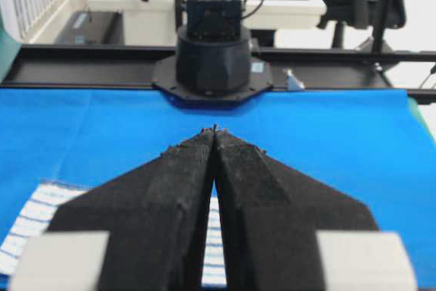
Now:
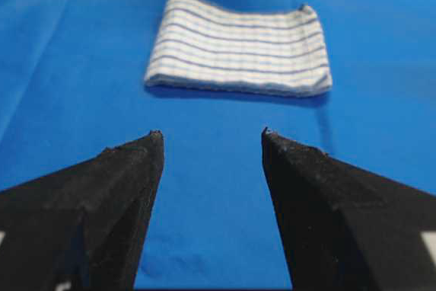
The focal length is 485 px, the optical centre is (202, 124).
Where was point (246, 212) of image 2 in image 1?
out of view
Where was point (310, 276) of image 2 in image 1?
on the gripper
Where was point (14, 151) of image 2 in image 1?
out of view
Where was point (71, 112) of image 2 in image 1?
out of view
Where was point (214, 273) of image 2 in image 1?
out of view
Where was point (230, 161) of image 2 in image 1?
out of view
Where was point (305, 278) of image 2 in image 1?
on the gripper
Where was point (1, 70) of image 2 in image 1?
out of view
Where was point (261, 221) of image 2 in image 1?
out of view
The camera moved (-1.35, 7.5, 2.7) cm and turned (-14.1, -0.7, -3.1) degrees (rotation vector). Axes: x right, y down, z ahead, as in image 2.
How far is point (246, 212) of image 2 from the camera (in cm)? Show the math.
In image 1: out of view, so can't triangulate
Estimated depth ≈ 37.1 cm
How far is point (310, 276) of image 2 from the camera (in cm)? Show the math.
In image 1: it moves with the camera, so can't triangulate
Estimated depth ≈ 11.5 cm
